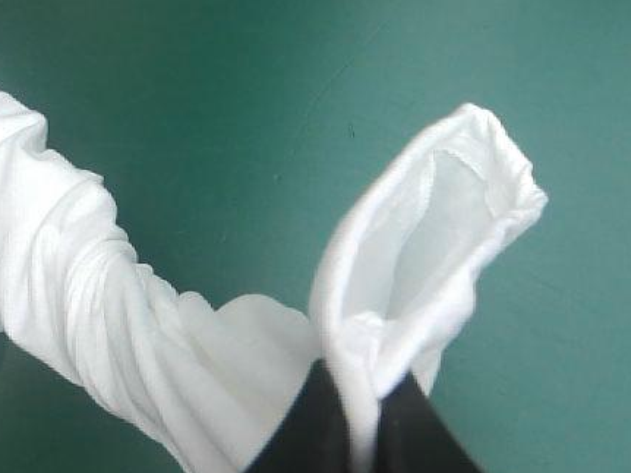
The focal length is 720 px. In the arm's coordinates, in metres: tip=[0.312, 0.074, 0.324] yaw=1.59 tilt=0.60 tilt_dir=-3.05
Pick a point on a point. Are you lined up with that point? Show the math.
Point: at (357, 393)
Where the gripper would land if it went straight down: (376, 402)
Error right in the picture ≈ 0.001 m
Error up in the picture ≈ 0.002 m
Picture right, in the arm's axes = (cos(yaw), sin(yaw)) = (cos(1.59), sin(1.59)) = (-0.019, 1.000)
Picture up, in the arm's axes = (-sin(yaw), cos(yaw)) = (-1.000, -0.019)
Move = error right · picture right + error up · picture up = 0.001 · (-0.019, 1.000) + 0.002 · (-1.000, -0.019) = (-0.002, 0.001) m
Target = tip + move = (0.312, 0.074) + (-0.002, 0.001) = (0.310, 0.075) m
Distance to move = √((-0.002)² + 0.001²) = 0.002 m
Lined up (within 0.02 m)? 0.002 < 0.02, so yes
